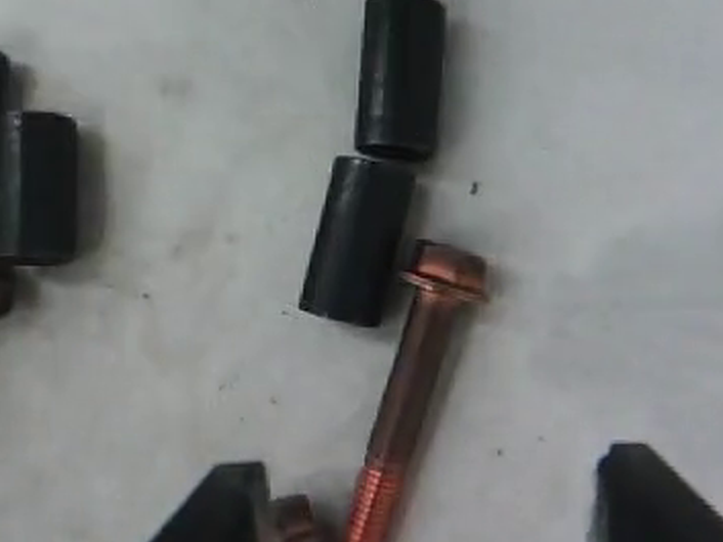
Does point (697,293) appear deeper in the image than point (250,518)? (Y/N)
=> Y
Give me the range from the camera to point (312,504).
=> 22.0cm
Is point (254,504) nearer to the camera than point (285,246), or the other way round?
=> Point (254,504)
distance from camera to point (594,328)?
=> 20.9cm
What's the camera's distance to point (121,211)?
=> 24.3cm
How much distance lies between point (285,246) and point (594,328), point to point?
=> 7.2cm
